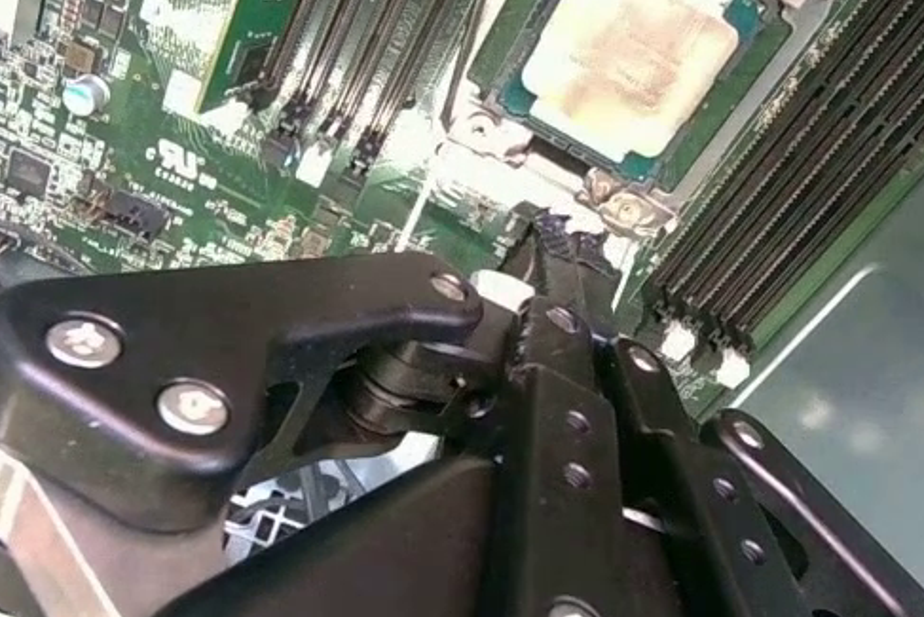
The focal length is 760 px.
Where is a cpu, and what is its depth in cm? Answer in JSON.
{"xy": [636, 35], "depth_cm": 18.2}
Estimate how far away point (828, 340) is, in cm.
21.8
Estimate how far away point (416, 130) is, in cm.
20.5
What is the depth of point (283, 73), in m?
0.193
